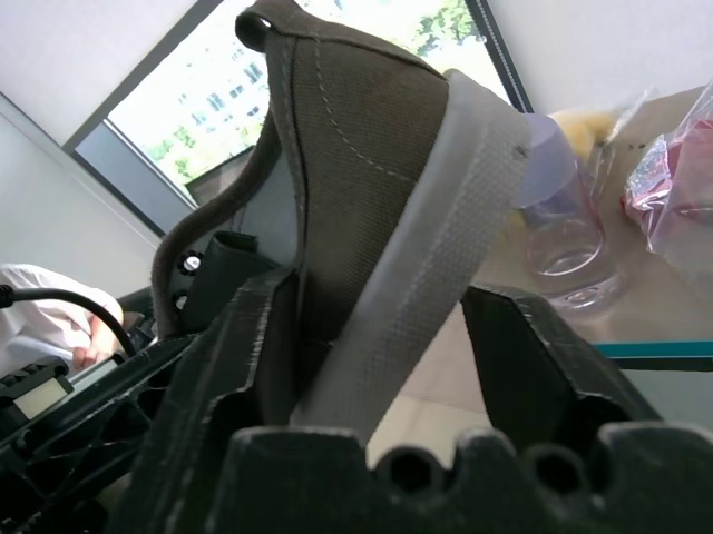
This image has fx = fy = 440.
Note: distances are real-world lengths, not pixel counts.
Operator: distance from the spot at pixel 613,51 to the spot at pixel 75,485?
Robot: 74.3 centimeters
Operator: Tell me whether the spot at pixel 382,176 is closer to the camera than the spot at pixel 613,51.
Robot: Yes
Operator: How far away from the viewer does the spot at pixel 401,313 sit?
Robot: 8.6 centimeters
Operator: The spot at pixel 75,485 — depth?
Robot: 9.3 centimeters
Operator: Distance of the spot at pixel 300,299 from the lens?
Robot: 10.1 centimeters
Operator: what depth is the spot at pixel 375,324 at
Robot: 8.8 centimeters
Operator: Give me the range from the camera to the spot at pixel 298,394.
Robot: 9.7 centimeters
